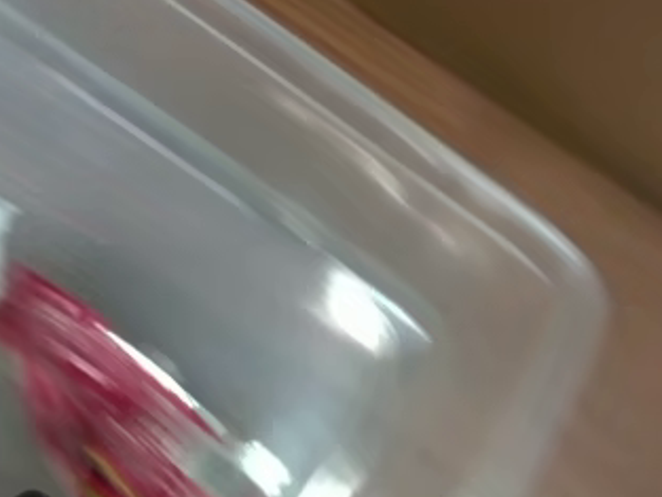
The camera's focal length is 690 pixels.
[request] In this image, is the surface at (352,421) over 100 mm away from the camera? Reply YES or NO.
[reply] YES
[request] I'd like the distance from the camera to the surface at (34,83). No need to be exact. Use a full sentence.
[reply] Along the camera's viewing axis, the surface at (34,83) is 301 mm out.
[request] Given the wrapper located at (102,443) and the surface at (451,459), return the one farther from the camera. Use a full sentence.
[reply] Depth comparison of the wrapper located at (102,443) and the surface at (451,459): the farther is the surface at (451,459).
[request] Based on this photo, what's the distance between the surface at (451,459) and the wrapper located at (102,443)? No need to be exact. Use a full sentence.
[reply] The wrapper located at (102,443) lies at a distance from the surface at (451,459) of about 147 mm.
